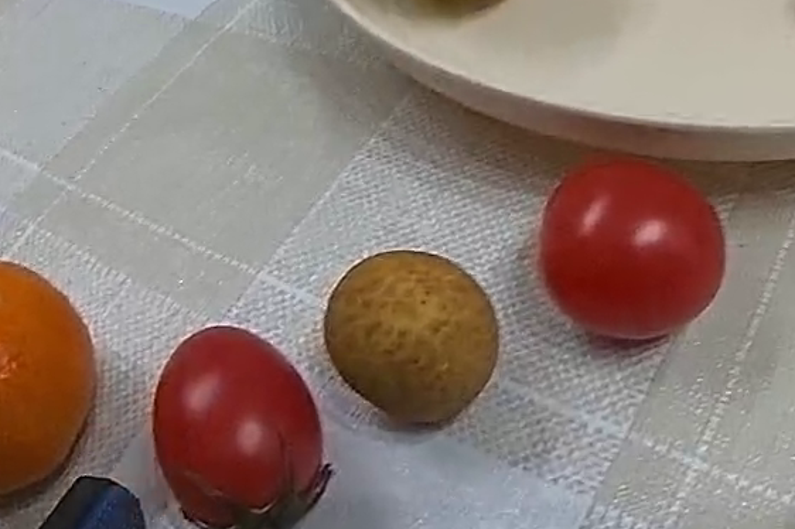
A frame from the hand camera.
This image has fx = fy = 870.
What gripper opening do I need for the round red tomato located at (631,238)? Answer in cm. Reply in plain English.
The real-world width of the round red tomato located at (631,238) is close to 3 centimetres.

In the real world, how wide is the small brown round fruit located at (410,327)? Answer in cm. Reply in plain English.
The small brown round fruit located at (410,327) is roughly 3 centimetres across.

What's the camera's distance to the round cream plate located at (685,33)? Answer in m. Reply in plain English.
From the lens, the round cream plate located at (685,33) is about 0.19 metres away.

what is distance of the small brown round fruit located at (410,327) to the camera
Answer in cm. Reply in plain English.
The estimated depth of the small brown round fruit located at (410,327) from the camera is 13 centimetres.

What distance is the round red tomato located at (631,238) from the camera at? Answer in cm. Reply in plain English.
From the lens, the round red tomato located at (631,238) is about 13 centimetres away.

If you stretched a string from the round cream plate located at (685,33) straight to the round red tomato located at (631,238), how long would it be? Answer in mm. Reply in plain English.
The estimated distance from the round red tomato located at (631,238) to the round cream plate located at (685,33) is 82 millimetres.

